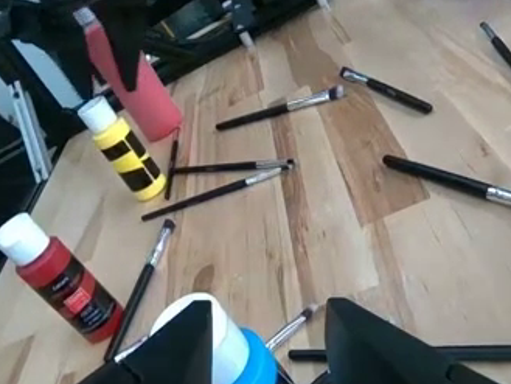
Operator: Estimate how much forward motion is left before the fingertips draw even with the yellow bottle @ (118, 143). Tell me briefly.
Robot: Roughly 340 mm.
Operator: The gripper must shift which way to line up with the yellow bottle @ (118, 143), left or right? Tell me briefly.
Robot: Should be left.
